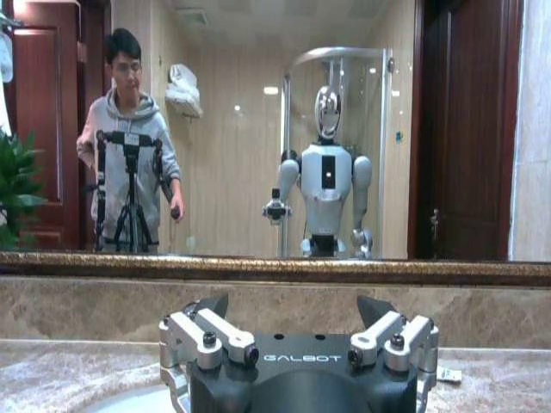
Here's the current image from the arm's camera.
The camera sees point (9, 201) at a depth of 563 millimetres.
Between point (397, 86) and point (5, 170), the nearer to the camera turns out to be point (5, 170).
From the viewpoint of this photo, point (397, 266) is 460 millimetres away.
